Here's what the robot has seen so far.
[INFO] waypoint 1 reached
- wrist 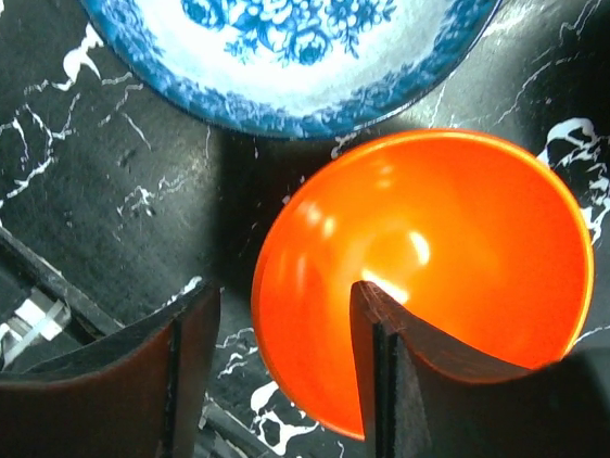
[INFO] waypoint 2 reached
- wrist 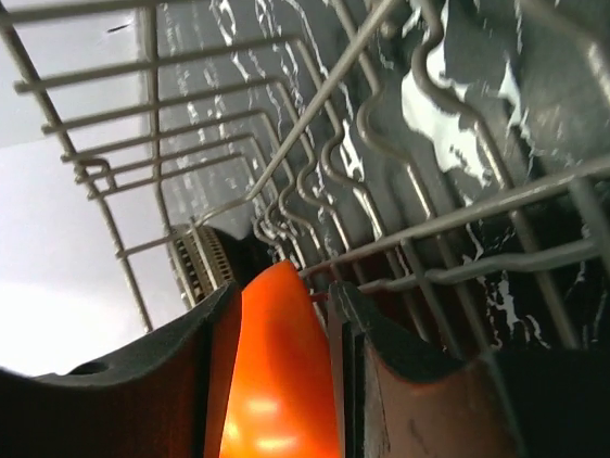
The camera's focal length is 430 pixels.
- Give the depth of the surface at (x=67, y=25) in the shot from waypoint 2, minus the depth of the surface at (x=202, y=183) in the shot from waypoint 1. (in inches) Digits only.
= 13.4
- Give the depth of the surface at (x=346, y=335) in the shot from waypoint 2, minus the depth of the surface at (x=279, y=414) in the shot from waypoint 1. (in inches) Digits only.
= -4.6
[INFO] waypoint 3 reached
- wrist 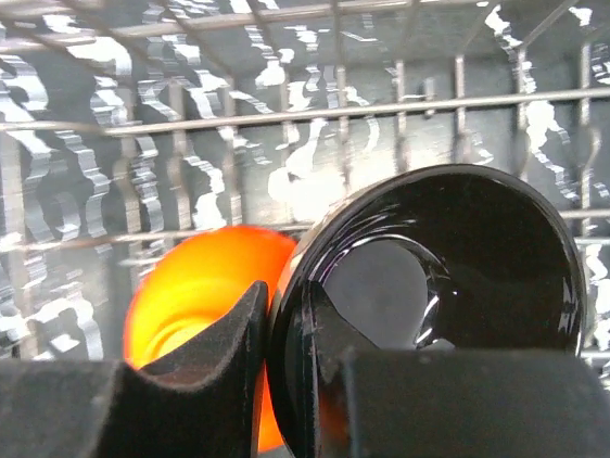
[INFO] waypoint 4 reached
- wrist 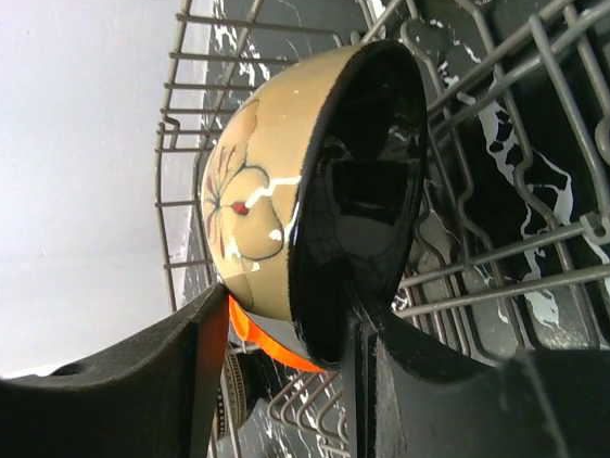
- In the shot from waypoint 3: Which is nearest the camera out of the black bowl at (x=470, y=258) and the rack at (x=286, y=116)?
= black bowl
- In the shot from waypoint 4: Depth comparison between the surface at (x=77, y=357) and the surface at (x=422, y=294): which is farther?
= surface at (x=77, y=357)
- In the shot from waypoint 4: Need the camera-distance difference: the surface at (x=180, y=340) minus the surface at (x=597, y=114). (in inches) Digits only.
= -1.6
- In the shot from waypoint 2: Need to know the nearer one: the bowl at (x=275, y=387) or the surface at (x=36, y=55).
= bowl at (x=275, y=387)
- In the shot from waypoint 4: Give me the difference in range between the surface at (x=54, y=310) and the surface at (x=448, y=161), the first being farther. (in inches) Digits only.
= 25.5
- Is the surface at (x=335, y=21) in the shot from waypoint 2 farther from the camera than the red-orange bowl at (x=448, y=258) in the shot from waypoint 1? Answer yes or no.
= no
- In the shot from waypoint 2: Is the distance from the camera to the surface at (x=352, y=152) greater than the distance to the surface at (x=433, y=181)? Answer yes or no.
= yes
